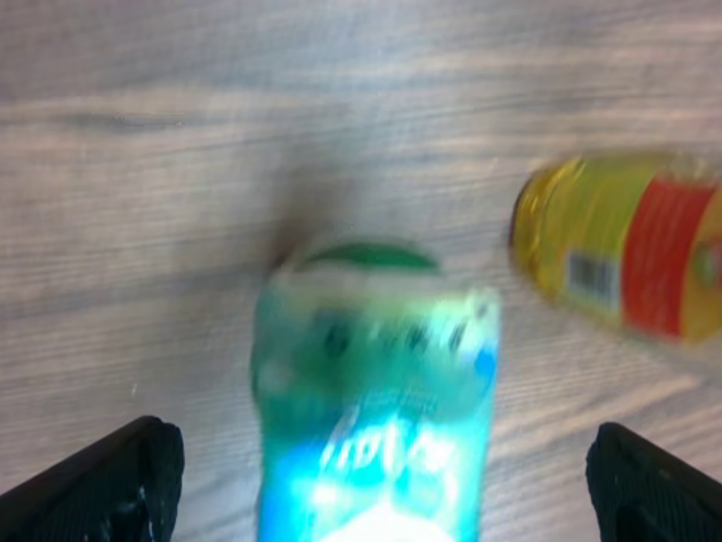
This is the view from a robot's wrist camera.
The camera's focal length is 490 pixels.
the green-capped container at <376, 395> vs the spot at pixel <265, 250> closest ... the green-capped container at <376, 395>
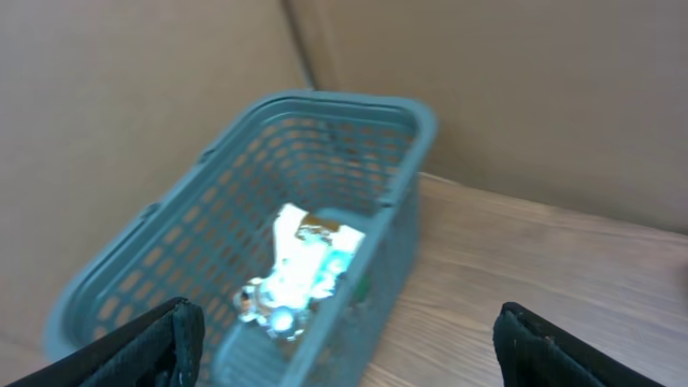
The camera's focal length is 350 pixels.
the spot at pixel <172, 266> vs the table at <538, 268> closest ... the spot at pixel <172, 266>
